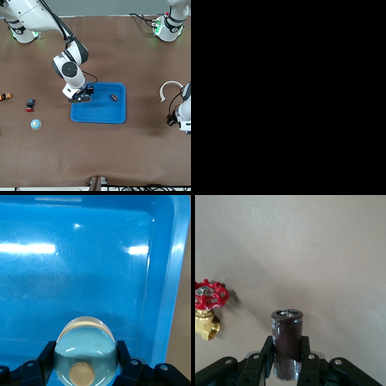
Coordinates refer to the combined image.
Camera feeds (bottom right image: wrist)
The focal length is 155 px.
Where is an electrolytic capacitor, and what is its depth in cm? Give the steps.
Pixel: (287, 347)
Endpoints: (273, 344), (301, 344)
Size in pixels = 301 - 273 = 28 px
Real size ≈ 2.5 cm
Depth = focal length × real size / size in pixels = 155 × 2.5 / 28 = 13.8 cm
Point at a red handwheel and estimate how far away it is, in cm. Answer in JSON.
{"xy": [202, 308], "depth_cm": 16.1}
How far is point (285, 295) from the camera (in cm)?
19.6
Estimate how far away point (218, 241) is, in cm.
19.5
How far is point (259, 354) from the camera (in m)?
0.121
